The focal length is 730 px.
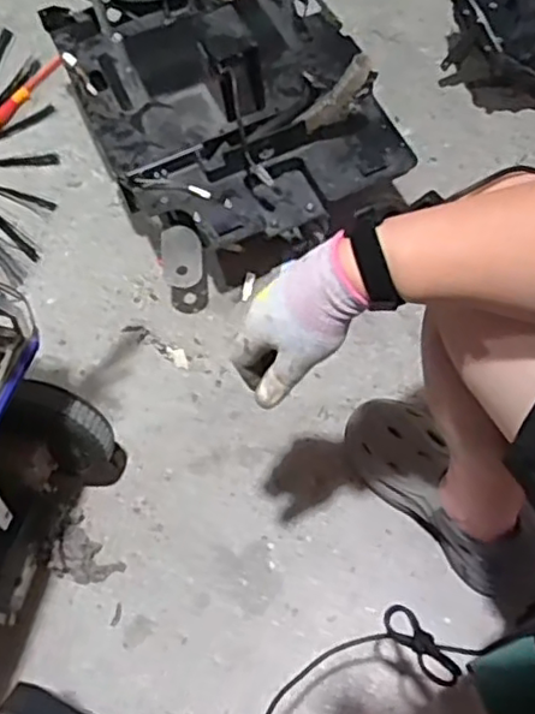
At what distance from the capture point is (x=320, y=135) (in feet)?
3.534

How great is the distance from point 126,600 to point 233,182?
593 mm

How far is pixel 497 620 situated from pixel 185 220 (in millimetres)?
691

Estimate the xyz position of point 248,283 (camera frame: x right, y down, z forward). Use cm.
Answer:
(-3.0, -11.5, 114.5)

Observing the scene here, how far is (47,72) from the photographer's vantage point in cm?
133.4

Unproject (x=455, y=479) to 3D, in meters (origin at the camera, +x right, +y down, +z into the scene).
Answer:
(0.207, 0.135, 0.803)

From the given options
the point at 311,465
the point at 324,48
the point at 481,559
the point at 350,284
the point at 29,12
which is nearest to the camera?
the point at 350,284

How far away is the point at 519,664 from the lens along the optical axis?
0.612 meters

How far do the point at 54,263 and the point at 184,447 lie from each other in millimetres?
393

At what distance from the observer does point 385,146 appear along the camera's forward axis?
3.516 ft

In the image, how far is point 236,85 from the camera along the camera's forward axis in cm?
101.6

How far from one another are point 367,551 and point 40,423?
44.3 centimetres

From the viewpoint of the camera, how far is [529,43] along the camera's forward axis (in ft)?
3.663

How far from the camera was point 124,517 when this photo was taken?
1010 mm

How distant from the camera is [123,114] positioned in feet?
3.631

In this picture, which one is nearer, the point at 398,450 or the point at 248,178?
the point at 398,450

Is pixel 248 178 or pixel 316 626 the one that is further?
pixel 248 178

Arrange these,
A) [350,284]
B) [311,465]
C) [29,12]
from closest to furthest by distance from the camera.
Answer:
[350,284], [311,465], [29,12]

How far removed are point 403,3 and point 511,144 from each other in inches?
14.89

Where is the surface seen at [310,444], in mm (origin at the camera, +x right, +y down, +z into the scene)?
(61, 122, 1027)

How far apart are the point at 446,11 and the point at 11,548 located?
46.64 inches

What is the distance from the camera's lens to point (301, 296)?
1.800 feet

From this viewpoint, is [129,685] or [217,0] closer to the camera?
[129,685]
